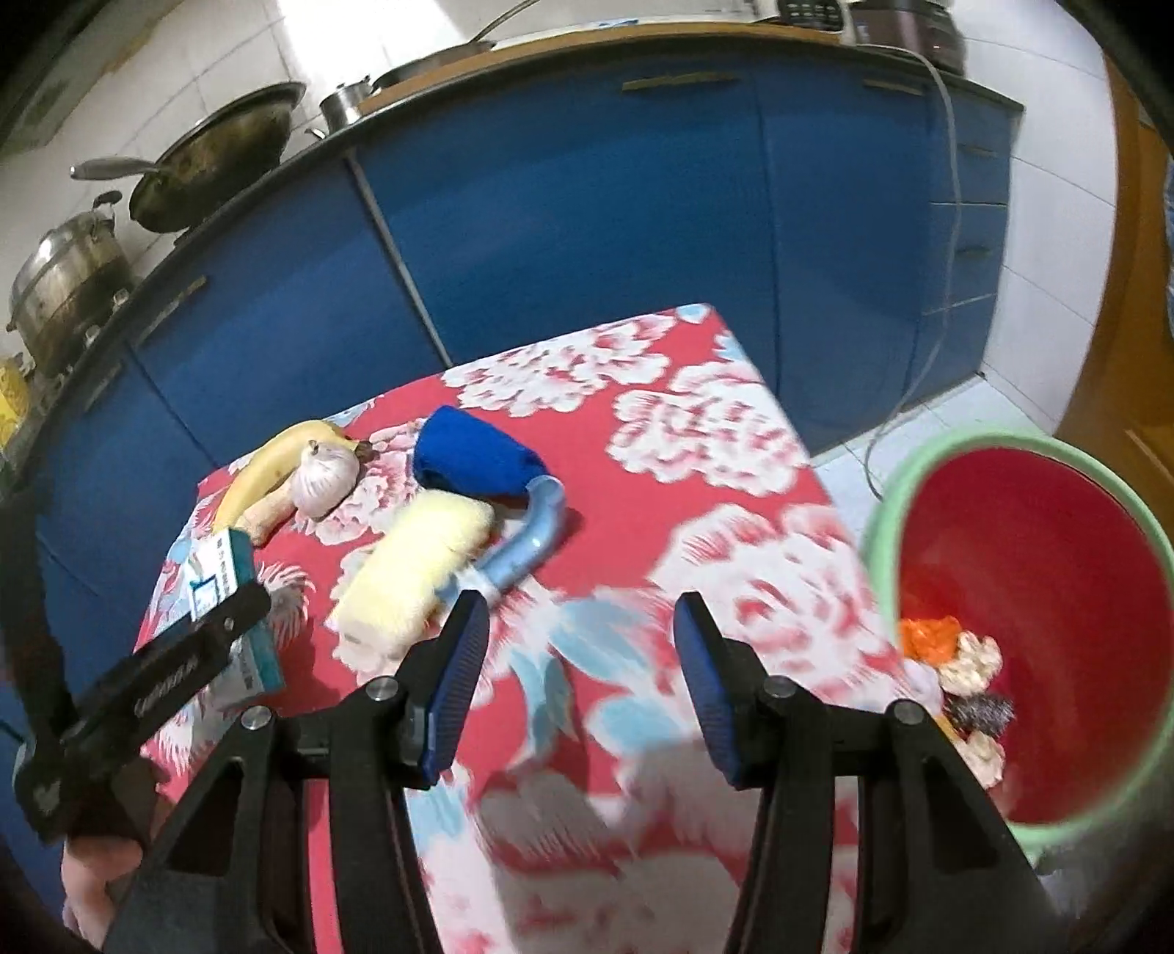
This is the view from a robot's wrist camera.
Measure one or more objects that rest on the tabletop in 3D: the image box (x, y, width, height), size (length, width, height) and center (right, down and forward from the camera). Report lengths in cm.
1. yellow sponge brush: [327, 489, 168, 171], [9.1, 4.7, 2.5], [-8.3, 4.7, 19.9] cm

